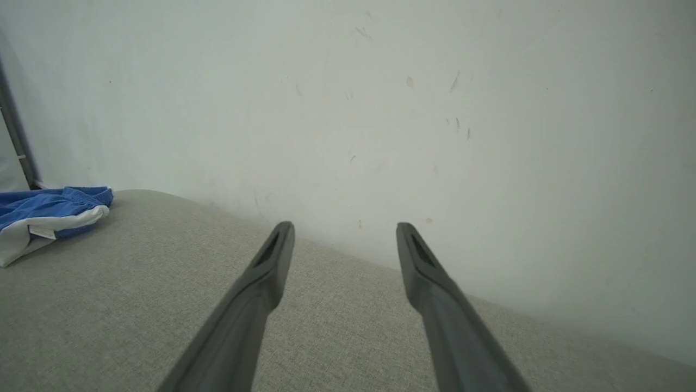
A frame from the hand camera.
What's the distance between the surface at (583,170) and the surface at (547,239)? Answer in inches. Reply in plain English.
Straight line: 4.0 inches.

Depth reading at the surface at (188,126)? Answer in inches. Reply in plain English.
About 24.9 inches.

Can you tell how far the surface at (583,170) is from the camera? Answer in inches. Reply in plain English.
Estimated at 12.6 inches.

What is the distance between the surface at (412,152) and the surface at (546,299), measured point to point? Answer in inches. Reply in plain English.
Around 11.4 inches, point to point.

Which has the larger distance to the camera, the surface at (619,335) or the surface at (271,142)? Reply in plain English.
The surface at (271,142), by depth.

